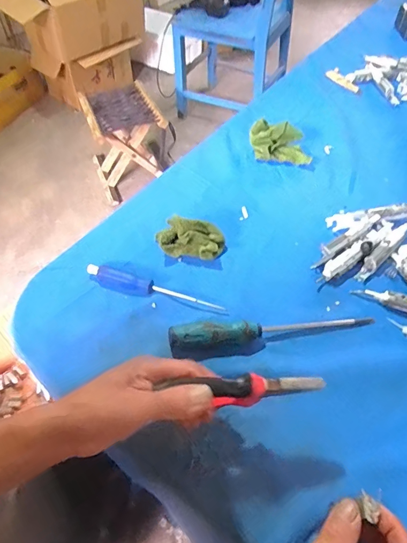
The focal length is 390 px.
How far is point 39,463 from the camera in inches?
12.56

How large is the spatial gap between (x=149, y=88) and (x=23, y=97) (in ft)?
2.099

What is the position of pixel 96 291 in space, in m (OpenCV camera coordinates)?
(-0.141, 0.026, 0.507)

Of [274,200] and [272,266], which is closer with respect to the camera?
[272,266]

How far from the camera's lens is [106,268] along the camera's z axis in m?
0.523

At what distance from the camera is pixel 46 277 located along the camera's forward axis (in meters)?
0.525

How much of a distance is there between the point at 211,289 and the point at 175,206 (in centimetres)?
15.9

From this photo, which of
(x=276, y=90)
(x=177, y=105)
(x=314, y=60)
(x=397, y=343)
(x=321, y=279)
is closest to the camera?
(x=397, y=343)

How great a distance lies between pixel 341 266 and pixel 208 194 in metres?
0.240

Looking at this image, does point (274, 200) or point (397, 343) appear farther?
point (274, 200)

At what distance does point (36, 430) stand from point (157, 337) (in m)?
0.186

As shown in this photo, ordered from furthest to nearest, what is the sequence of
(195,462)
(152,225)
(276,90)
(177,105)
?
(177,105), (276,90), (152,225), (195,462)

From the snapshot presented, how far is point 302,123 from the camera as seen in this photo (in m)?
0.742

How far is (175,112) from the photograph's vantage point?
1.885 meters

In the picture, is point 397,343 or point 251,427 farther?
point 397,343

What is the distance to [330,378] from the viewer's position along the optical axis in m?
0.438

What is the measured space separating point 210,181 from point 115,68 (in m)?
1.721

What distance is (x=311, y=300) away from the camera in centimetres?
50.2

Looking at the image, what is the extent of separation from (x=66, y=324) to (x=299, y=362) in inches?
11.29

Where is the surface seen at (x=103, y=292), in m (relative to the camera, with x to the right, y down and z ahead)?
(-0.131, 0.028, 0.506)

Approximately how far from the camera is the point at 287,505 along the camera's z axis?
0.359 metres

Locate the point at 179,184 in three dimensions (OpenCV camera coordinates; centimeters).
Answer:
(-3.9, -14.2, 63.1)

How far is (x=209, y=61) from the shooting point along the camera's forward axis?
6.612 ft
